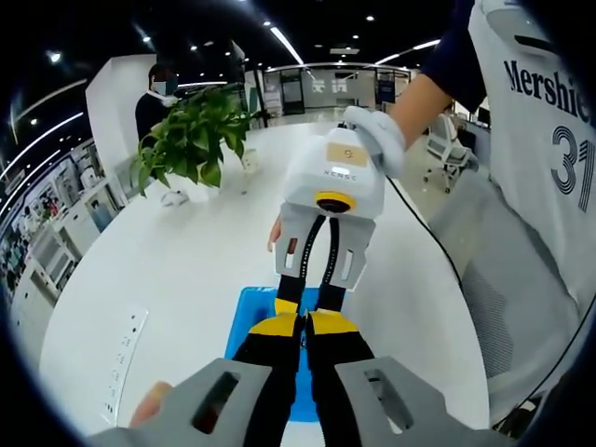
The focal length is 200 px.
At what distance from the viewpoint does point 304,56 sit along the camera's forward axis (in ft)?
13.771

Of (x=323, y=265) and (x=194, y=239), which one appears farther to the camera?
(x=194, y=239)

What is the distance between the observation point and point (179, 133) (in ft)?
1.305

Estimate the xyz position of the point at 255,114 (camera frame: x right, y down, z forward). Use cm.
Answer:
(-39.9, -95.8, 149.2)

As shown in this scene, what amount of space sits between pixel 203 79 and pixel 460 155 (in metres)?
6.028

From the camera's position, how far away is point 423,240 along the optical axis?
1.154 ft

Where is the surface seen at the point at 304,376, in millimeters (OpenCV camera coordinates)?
(3, 191, 190)

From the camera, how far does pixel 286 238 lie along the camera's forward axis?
0.572ft

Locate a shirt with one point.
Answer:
[540,140]

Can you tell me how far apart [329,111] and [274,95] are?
1.870 m

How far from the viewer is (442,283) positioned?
0.868 feet

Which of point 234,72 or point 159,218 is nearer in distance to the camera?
point 159,218

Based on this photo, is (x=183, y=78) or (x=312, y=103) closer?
(x=183, y=78)

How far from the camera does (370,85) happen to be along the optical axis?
15.438 feet

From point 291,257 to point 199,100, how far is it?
0.540 metres

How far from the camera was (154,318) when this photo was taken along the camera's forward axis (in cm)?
25.6

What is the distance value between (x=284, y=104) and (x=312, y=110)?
0.937 metres

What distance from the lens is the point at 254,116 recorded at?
1.501m
